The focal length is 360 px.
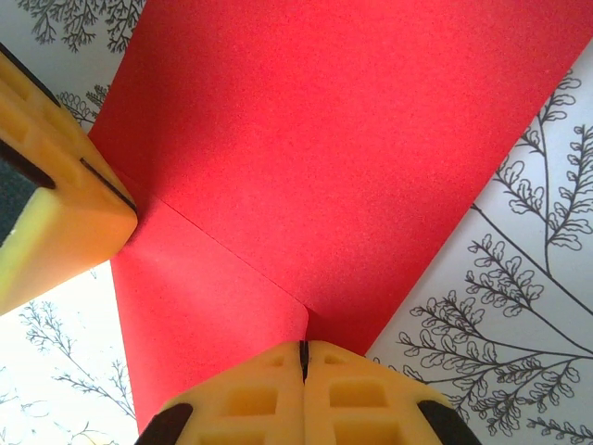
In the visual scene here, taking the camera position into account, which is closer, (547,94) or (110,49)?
(547,94)

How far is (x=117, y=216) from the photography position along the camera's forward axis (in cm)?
8.8

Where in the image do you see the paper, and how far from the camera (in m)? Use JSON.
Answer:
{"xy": [352, 120], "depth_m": 0.087}

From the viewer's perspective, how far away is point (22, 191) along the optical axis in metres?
0.061

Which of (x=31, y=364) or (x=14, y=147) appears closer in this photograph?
(x=14, y=147)

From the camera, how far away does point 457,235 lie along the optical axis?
8.4 cm

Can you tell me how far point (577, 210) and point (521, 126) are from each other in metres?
0.022

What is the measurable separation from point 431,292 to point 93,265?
8.7cm

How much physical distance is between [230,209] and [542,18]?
0.270 feet

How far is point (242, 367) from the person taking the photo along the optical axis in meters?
0.076

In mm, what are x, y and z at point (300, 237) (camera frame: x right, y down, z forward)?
(0, 4, 92)

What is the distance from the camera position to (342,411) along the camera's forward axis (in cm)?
6.0

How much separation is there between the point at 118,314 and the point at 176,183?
0.148 feet

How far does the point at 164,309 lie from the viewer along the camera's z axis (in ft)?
0.339

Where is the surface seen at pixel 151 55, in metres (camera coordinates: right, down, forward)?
(-0.041, -0.046, 0.099)

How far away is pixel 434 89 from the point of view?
82 millimetres

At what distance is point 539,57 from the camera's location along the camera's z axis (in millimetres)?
76

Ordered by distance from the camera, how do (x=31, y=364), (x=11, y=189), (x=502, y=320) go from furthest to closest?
1. (x=31, y=364)
2. (x=502, y=320)
3. (x=11, y=189)
